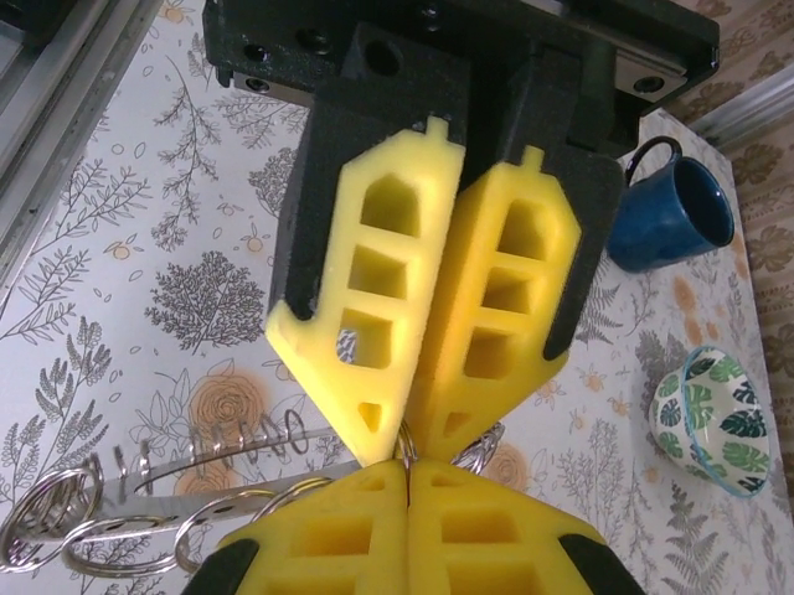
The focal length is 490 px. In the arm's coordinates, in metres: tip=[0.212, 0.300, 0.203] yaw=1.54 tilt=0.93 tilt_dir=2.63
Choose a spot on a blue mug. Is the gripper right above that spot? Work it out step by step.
Blue mug: pixel (674, 217)
Going straight down, the gripper lands at: (208, 479)
Error right in the picture ≈ 0.337 m
Error up in the picture ≈ 0.203 m
Picture right, in the arm's axes = (cos(yaw), sin(yaw)) = (cos(1.54), sin(1.54)) = (0.031, 1.000)
Picture up, in the arm's axes = (-sin(yaw), cos(yaw)) = (-1.000, 0.031)
Move = error right × picture right + error up × picture up = 0.337 × (0.031, 1.000) + 0.203 × (-1.000, 0.031) = (-0.193, 0.343) m
Goal = tip + move = (0.212, 0.300) + (-0.193, 0.343) = (0.019, 0.643) m
Length of the move = √((-0.193)² + 0.343²) = 0.394 m
Lined up (within 0.02 m)? 0.394 ≥ 0.02, so no
